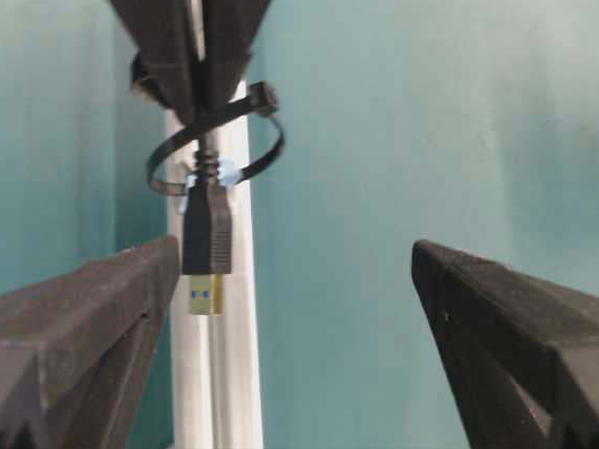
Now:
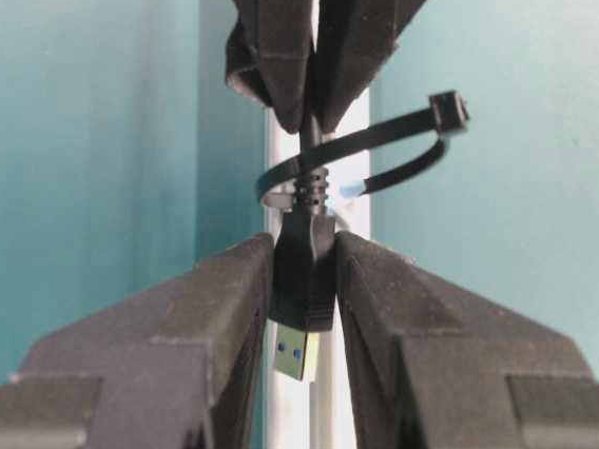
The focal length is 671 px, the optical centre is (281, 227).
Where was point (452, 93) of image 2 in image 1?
[263, 82]
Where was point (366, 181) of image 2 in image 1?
[242, 171]
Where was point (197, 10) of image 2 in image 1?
[116, 48]
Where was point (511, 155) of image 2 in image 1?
[377, 157]
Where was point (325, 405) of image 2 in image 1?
[217, 353]
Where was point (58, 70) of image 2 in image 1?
[1, 98]
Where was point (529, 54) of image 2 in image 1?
[389, 76]
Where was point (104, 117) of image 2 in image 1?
[40, 134]
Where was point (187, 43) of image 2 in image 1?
[107, 74]
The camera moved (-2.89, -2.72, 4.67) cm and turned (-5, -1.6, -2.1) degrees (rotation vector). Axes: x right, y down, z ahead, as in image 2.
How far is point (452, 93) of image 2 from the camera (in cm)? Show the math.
In image 1: (263, 82)
Lens distortion: small
Corrected for the turn = (263, 82) rotated by (5, 1.6, 2.1) degrees = (288, 19)
Disparity in x = 288 - 452 = -164 px
Pixels from centre = 288 - 281 = 7 px
Depth = (focal length * move right - pixels from centre * move ahead) / disparity = (671 * (-2.89) - 7 * 4.67) / (-164) = (-1939.19 - 32.69) / (-164) = -1971.88 / (-164) = 12.0 cm
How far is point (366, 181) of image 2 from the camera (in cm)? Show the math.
In image 1: (242, 171)
Lens distortion: small
Corrected for the turn = (242, 171) rotated by (5, 1.6, 2.1) degrees = (264, 110)
Disparity in x = 264 - 366 = -102 px
Pixels from centre = 264 - 281 = -17 px
Depth = (focal length * move right - pixels from centre * move ahead) / disparity = (671 * (-2.89) - (-17) * 4.67) / (-102) = (-1939.19 - (-79.39)) / (-102) = -1859.8 / (-102) = 18.2 cm
